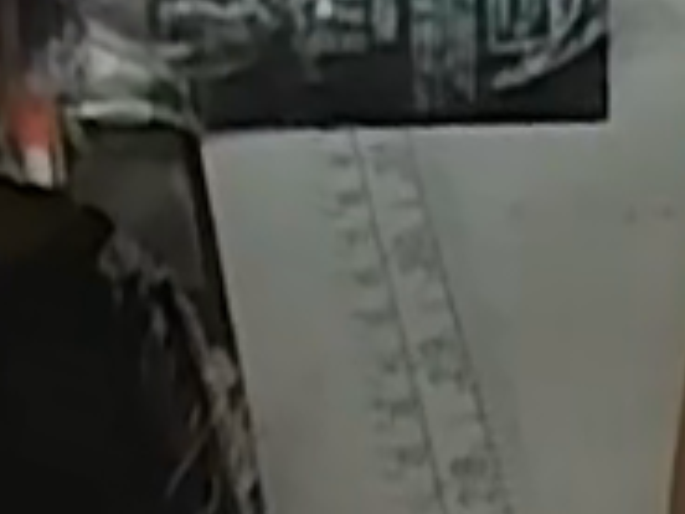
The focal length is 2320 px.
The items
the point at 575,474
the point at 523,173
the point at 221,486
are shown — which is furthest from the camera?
the point at 523,173

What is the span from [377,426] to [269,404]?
1.7 centimetres

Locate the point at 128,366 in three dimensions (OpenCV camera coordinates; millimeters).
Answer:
(-25, 13, 271)

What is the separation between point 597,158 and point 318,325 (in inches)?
2.49

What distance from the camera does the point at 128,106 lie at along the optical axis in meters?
0.40

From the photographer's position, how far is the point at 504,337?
1.195 feet

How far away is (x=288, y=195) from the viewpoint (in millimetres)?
393

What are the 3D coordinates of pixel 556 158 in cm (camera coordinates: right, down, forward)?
(3.6, -1.7, 39.6)

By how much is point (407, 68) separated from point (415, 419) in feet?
0.25

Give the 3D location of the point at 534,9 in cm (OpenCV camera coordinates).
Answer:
(3.3, -4.3, 40.2)

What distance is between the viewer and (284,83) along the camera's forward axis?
0.40 metres

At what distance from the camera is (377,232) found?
384mm

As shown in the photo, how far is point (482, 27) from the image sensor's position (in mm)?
400

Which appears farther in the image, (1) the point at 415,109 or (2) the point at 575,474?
(1) the point at 415,109

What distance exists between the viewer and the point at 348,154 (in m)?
0.40

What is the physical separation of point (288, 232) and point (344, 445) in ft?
0.17

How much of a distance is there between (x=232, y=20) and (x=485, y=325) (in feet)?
0.24

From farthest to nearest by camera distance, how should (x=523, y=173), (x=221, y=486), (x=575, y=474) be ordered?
(x=523, y=173)
(x=575, y=474)
(x=221, y=486)

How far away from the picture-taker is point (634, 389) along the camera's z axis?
361 millimetres

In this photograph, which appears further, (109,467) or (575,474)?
(575,474)

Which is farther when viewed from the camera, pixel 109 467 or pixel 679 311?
pixel 679 311

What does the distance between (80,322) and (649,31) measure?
0.16 m

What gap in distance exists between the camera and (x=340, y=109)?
0.40 m
